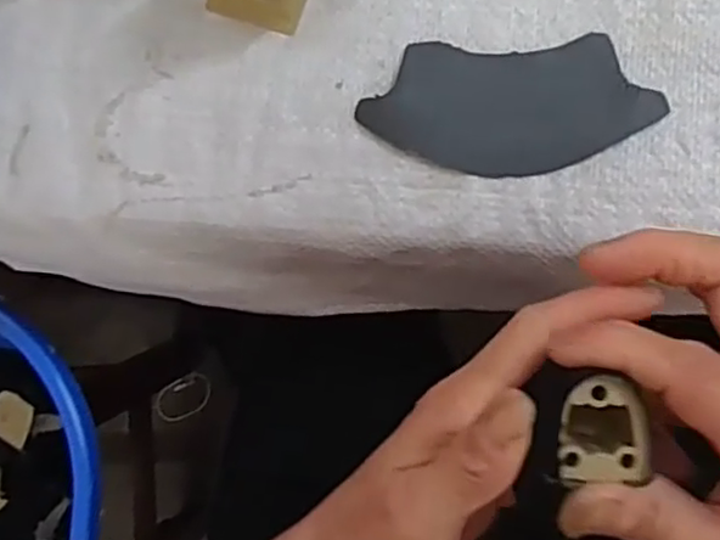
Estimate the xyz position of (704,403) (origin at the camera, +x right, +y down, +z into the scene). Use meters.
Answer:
(0.094, 0.036, 0.213)

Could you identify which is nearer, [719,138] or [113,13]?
[719,138]

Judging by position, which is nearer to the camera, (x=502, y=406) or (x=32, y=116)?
(x=502, y=406)

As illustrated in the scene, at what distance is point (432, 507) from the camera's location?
22.8 cm

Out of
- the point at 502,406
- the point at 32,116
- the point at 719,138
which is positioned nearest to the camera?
the point at 502,406

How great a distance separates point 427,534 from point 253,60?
0.221 meters

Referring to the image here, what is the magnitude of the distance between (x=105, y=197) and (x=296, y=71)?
0.345 feet

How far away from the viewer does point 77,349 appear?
3.364 feet

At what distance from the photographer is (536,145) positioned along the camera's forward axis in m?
0.329

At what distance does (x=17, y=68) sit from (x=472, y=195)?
0.724ft

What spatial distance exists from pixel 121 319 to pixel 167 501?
25.1cm

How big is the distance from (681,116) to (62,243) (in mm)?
289

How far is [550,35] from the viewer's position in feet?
1.087

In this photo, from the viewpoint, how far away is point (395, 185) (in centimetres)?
33.8

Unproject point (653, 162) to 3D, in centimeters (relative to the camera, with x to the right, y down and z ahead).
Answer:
(12.4, -4.6, 32.3)

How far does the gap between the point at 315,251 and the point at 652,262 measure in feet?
0.539

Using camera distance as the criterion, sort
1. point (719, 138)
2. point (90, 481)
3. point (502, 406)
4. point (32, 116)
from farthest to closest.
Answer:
point (90, 481)
point (32, 116)
point (719, 138)
point (502, 406)

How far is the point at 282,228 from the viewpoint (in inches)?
13.64

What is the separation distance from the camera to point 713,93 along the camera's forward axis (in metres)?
0.320

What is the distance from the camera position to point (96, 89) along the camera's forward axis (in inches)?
14.01

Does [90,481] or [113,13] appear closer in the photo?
[113,13]

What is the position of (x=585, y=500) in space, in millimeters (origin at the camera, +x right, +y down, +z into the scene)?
(64, 65, 223)

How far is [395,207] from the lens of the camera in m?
0.339
